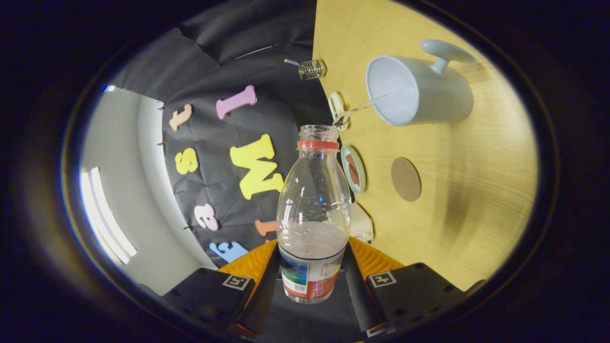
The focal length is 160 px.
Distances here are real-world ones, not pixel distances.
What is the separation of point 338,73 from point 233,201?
99.9 cm

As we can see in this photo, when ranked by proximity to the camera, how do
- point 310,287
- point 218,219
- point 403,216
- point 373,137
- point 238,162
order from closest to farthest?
1. point 310,287
2. point 403,216
3. point 373,137
4. point 238,162
5. point 218,219

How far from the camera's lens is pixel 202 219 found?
103.4 cm

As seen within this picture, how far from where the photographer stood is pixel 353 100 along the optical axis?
41.2cm

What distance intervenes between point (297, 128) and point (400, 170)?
2.021 feet

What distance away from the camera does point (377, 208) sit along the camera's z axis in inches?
21.27

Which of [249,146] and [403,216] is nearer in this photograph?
[403,216]

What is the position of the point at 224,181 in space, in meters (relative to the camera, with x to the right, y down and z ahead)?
(-0.560, 0.028, 0.922)

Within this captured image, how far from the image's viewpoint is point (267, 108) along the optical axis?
78.2cm

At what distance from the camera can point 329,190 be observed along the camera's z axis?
0.100m

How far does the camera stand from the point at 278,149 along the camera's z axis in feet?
2.703

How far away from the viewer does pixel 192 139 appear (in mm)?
884

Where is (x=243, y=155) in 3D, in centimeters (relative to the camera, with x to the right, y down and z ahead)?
(-39.1, -15.3, 86.0)

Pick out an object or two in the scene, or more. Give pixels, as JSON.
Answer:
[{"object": "table", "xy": [476, 190]}]

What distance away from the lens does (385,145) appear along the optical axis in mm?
350

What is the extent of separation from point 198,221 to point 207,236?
0.170m

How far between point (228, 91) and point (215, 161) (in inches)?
21.66

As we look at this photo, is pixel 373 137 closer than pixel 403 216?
No
